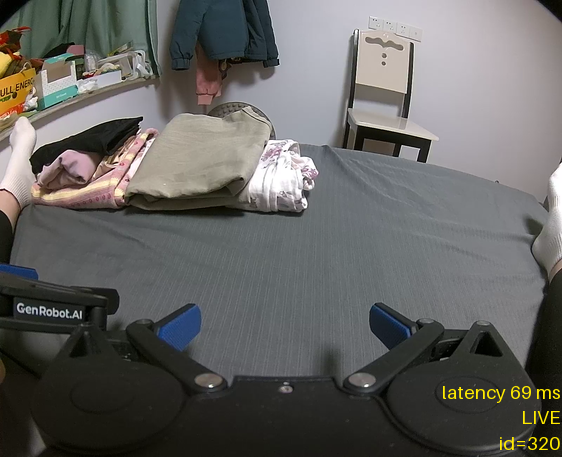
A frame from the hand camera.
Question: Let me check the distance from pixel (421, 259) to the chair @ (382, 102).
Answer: 1.407 m.

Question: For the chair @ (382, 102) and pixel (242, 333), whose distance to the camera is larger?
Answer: The chair @ (382, 102).

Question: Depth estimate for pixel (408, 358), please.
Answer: 0.065 m.

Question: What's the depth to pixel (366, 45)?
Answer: 1.096 m.

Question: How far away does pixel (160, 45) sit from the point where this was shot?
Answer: 0.881 m.

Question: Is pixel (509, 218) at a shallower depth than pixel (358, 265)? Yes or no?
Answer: No.

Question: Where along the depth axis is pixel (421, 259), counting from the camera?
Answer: 0.252 m.

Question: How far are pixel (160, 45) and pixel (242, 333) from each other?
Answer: 1.380 m.

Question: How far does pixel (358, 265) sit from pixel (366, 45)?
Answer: 1.470 m.

